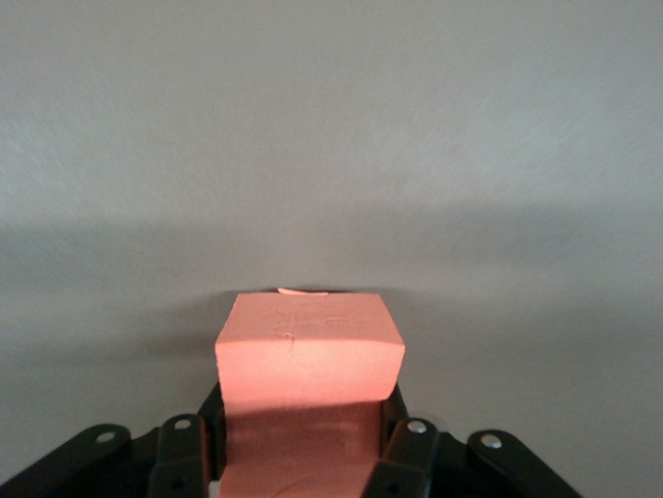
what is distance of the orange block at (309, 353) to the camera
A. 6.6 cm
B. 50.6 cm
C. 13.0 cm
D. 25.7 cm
C
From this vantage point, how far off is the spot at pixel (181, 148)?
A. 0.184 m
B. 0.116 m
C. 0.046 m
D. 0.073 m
A
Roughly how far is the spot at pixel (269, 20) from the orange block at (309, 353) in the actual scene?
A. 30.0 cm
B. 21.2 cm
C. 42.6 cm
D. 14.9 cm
D
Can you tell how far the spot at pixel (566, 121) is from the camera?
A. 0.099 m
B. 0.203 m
B
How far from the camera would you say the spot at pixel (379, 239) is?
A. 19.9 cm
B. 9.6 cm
A
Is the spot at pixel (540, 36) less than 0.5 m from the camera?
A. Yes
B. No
A
